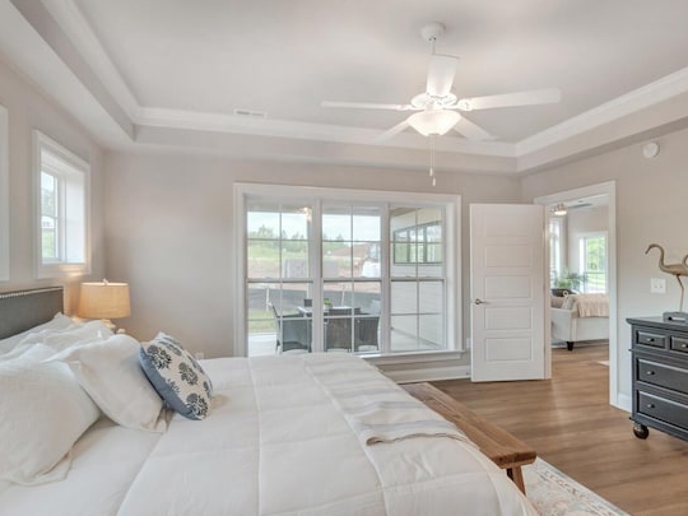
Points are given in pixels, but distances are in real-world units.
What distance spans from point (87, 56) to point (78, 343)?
1.73 meters

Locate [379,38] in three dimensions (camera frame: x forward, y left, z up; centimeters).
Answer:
(248, -21, 128)

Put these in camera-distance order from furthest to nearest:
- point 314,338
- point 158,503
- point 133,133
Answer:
point 314,338 > point 133,133 > point 158,503

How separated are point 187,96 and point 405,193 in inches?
90.8

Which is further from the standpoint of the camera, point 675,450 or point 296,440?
point 675,450

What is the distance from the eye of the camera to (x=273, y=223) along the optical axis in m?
4.38

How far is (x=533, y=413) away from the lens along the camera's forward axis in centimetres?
355

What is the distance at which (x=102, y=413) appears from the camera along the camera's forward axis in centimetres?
169

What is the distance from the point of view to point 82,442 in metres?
1.48

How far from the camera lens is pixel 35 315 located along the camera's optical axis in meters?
2.54

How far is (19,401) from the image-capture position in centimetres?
135

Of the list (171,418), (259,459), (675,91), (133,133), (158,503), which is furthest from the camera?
(133,133)

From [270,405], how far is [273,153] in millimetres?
2751

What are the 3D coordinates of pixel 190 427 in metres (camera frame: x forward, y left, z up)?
(1.60, 0.57, -0.63)

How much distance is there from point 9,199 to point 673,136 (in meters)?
4.58

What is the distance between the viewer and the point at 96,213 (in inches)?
148

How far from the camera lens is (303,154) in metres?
4.09

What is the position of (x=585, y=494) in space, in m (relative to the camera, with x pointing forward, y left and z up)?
(2.26, -1.34, -1.31)

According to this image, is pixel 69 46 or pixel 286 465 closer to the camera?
pixel 286 465

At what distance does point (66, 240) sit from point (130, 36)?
167cm

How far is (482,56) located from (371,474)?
252cm

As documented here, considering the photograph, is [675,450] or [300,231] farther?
[300,231]

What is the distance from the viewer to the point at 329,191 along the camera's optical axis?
4.38m
